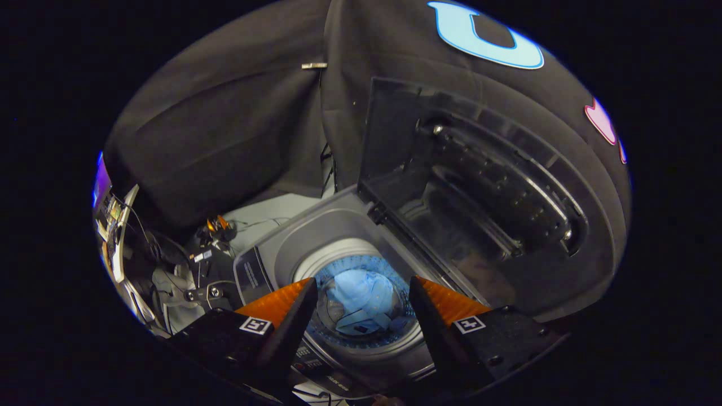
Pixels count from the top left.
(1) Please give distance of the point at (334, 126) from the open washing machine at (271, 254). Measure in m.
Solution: 0.718
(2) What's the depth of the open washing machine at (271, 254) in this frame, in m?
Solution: 0.213
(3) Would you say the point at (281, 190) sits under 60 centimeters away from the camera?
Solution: Nope.
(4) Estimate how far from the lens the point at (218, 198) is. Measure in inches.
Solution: 29.0
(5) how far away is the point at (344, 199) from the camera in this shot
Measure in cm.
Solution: 27.5
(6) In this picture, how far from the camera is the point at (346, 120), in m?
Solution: 0.716
